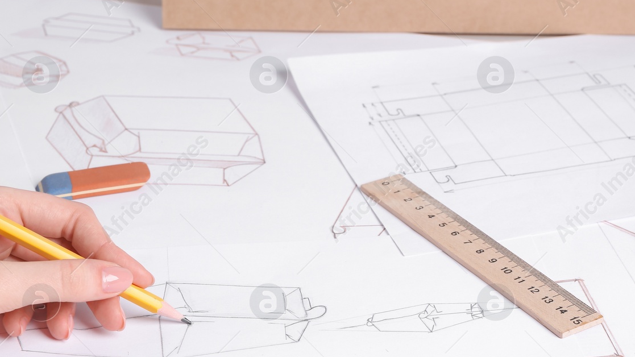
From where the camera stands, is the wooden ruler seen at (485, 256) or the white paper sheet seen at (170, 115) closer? The wooden ruler
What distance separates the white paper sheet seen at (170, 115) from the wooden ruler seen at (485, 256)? 0.219 m
